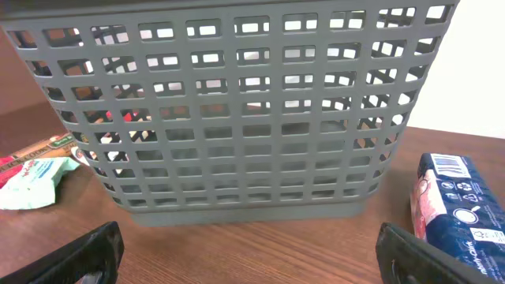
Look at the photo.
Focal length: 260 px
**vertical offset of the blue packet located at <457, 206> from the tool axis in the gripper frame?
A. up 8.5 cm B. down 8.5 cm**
B

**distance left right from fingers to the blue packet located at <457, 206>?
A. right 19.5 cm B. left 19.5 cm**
A

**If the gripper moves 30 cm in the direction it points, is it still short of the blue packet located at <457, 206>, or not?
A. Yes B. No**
B

